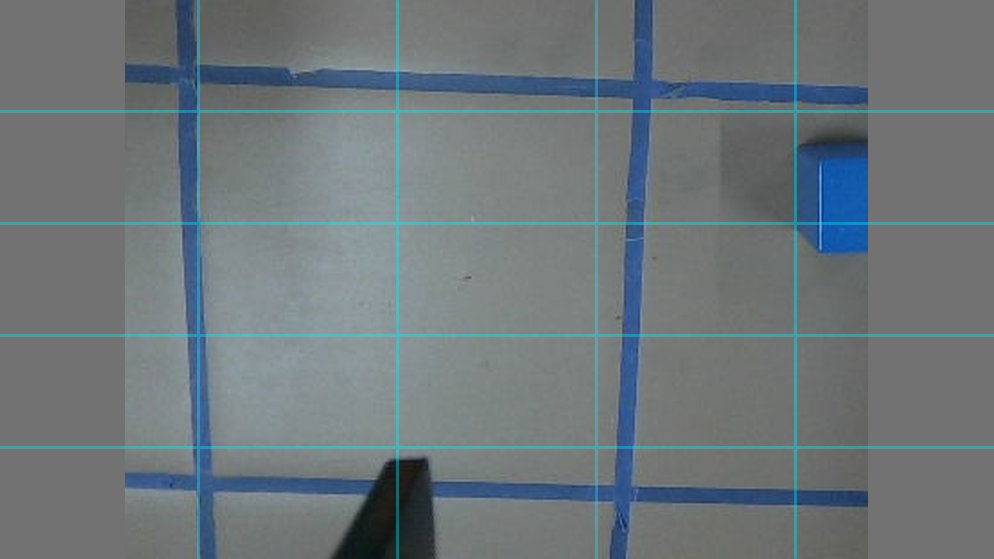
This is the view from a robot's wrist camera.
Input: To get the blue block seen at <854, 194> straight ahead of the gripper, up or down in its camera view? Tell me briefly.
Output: Up, in the image.
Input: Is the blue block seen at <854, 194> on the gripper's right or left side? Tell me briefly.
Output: Right.
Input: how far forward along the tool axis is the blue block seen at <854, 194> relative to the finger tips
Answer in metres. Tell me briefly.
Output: Roughly 0.257 meters ahead of the tips.
